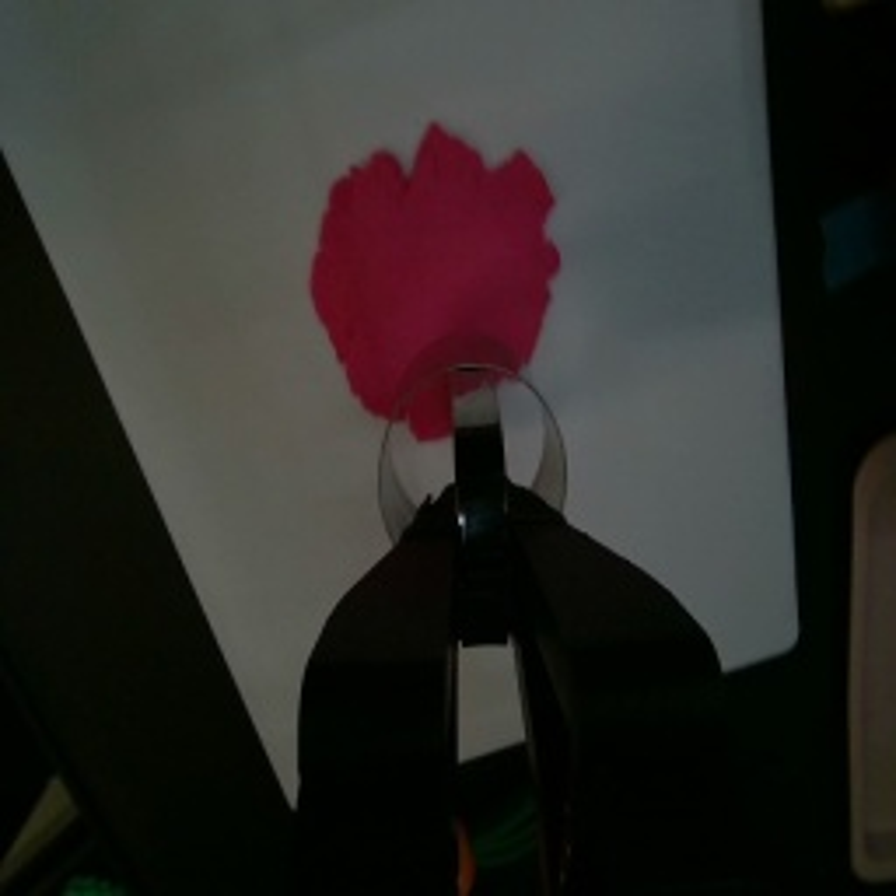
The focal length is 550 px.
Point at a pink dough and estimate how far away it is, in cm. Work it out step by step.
Pixel: (456, 250)
Edge pixels: (316, 305), (543, 223)
Apparent span = √((543 − 316)² + (305 − 223)²) = 241 px
Real span ≈ 9.2 cm
Distance = focal length × real span / apparent span = 550 × 9.2 / 241 = 21.0 cm
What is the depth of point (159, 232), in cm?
20.8
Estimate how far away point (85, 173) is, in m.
0.20
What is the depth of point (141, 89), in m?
0.19
